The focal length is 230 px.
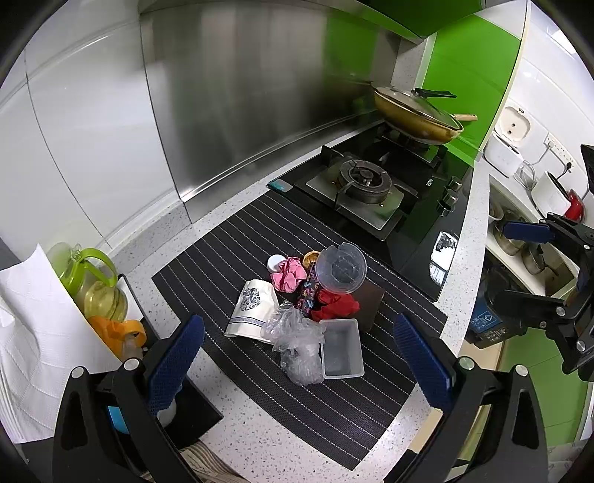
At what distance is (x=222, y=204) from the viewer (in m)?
0.449

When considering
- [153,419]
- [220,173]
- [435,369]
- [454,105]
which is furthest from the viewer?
[454,105]

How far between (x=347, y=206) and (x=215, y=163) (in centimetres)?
27.4

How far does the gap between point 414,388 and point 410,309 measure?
0.133 metres

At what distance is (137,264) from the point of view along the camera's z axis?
0.347m

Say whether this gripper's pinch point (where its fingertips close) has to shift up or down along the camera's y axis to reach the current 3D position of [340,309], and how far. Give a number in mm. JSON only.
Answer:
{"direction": "down", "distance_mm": 44}

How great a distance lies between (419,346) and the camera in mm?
81

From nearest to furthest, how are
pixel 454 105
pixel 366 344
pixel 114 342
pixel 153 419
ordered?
pixel 153 419 < pixel 114 342 < pixel 366 344 < pixel 454 105

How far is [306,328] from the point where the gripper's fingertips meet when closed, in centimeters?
14.4

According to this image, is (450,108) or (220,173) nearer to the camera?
(220,173)

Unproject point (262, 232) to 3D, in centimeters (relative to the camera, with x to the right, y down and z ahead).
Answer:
(-6.6, -3.3, 41.2)

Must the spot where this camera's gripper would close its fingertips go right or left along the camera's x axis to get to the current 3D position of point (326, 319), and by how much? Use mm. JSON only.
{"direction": "right", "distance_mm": 37}

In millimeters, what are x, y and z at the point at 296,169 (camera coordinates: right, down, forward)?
(-6, -193, 521)

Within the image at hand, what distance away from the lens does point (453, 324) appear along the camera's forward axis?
32.9 cm

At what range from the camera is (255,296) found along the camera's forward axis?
0.304 meters

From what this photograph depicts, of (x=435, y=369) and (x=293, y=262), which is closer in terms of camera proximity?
(x=435, y=369)

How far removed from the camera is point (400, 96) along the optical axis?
646 mm

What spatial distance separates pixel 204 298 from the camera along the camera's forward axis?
32.9cm

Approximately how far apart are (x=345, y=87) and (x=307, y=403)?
28.73 inches

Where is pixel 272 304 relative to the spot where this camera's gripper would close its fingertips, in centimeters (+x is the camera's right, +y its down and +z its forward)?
(-3.7, 3.9, 17.6)

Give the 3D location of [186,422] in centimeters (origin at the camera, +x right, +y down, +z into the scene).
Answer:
(-15.1, 23.1, 21.4)

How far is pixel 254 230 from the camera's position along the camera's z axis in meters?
0.414

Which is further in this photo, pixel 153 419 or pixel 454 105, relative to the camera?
pixel 454 105

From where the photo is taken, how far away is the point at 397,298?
355 millimetres

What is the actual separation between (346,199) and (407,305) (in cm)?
24.5

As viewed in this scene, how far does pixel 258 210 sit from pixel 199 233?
0.406 ft

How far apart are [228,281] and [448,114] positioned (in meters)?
0.888
